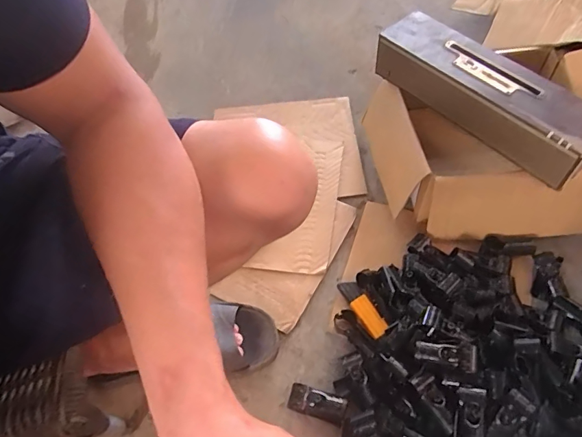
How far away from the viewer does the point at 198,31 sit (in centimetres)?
120.5

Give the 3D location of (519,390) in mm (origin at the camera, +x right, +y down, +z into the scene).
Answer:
(295, 222, 553)

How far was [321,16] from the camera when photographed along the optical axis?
1112mm

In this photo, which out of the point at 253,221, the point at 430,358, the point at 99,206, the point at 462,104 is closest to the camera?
the point at 99,206

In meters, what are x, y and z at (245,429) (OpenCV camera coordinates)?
(-0.028, 0.130, 0.274)

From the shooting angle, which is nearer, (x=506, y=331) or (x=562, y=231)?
(x=506, y=331)

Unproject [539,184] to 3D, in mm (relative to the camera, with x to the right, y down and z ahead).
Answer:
(390, -54, 655)

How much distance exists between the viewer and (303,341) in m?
0.681

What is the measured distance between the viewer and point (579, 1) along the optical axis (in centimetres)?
76.9

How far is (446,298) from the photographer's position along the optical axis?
640 mm

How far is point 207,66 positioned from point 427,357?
0.858 m

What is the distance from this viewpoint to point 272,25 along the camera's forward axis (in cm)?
113.4

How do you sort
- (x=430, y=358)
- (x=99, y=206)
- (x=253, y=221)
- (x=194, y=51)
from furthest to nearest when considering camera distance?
(x=194, y=51)
(x=430, y=358)
(x=253, y=221)
(x=99, y=206)

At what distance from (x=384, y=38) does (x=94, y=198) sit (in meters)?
0.601

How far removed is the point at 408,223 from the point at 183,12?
3.130 feet

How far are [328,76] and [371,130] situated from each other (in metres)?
0.263

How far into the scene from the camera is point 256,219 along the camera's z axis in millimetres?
389

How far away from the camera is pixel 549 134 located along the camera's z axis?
589mm

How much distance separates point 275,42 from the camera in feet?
3.492

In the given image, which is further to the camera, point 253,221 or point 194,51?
point 194,51

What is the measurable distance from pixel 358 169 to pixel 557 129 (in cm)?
36.1

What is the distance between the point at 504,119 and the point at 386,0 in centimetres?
70.4

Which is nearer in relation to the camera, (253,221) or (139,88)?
(139,88)
